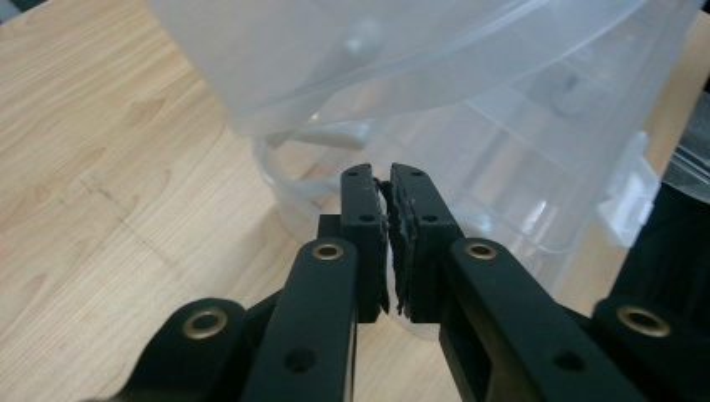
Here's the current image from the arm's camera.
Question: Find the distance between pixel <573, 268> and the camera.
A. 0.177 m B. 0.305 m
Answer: B.

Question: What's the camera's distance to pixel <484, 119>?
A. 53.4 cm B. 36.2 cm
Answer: B.

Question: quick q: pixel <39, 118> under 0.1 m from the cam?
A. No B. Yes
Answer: A.

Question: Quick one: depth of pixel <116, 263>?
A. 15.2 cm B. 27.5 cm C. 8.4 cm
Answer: B.

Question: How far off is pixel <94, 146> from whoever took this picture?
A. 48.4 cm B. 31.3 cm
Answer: B.

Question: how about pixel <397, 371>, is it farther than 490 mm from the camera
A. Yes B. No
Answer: B.

